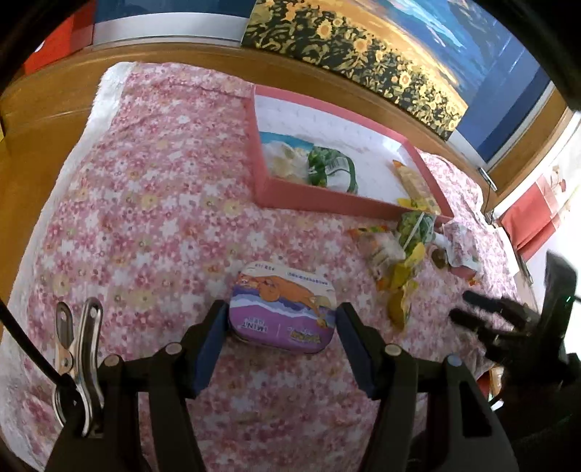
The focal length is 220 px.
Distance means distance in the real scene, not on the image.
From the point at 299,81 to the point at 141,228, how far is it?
0.887ft

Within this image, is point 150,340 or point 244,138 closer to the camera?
point 150,340

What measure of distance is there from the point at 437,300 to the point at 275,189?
0.199m

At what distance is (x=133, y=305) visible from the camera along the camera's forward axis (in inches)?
3.99

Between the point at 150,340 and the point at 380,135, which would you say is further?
the point at 380,135

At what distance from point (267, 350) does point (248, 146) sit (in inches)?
7.03

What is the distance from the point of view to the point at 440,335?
0.165 meters

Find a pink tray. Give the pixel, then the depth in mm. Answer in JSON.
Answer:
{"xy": [312, 198], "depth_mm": 168}

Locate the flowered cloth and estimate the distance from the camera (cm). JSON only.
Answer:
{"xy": [153, 203], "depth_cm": 13.2}

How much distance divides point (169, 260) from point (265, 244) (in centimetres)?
6.4

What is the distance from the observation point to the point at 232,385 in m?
0.101

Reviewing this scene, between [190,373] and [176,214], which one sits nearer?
[190,373]

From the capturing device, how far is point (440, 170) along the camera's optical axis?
1.207ft

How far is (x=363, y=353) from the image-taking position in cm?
7.7

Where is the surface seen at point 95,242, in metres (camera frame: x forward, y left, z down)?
(0.105, 0.117, -0.003)

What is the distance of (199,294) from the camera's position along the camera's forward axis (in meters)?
0.119

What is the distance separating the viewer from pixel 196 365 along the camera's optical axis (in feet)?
0.230

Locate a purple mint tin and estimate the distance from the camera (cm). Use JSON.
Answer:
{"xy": [281, 308], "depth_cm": 11.5}

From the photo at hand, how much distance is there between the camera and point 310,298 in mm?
121

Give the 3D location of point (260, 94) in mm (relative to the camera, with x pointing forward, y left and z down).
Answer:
(231, 25, -192)
